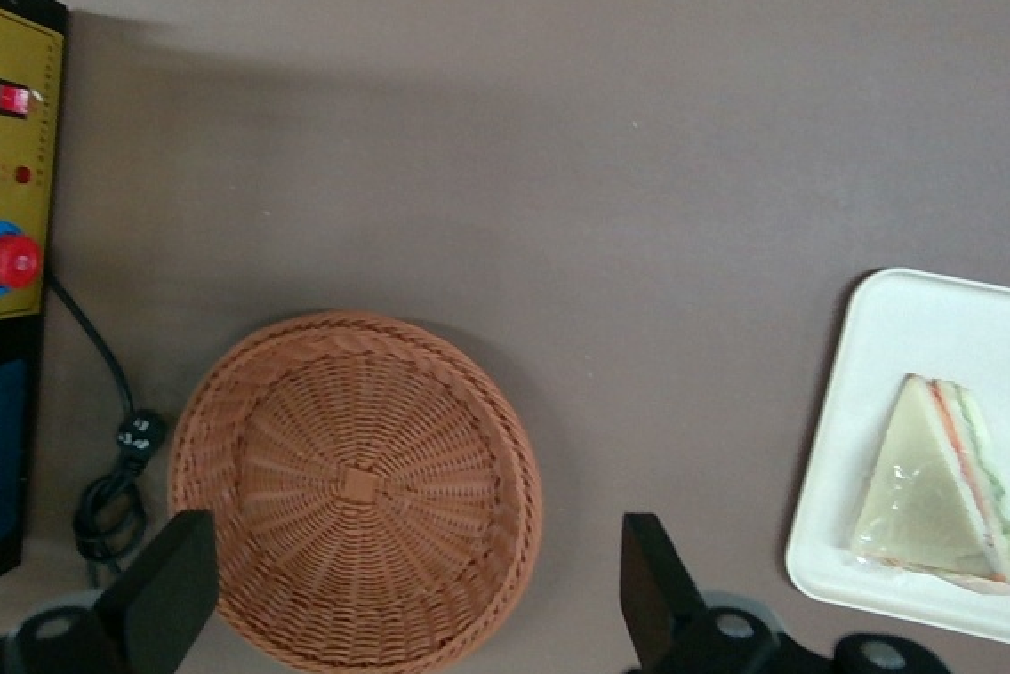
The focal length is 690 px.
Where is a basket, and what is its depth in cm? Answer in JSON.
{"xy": [361, 466], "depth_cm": 55.6}
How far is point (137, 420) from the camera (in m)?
0.569
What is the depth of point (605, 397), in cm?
54.8
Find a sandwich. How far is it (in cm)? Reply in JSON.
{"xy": [936, 518], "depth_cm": 47.0}
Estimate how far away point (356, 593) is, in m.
0.569
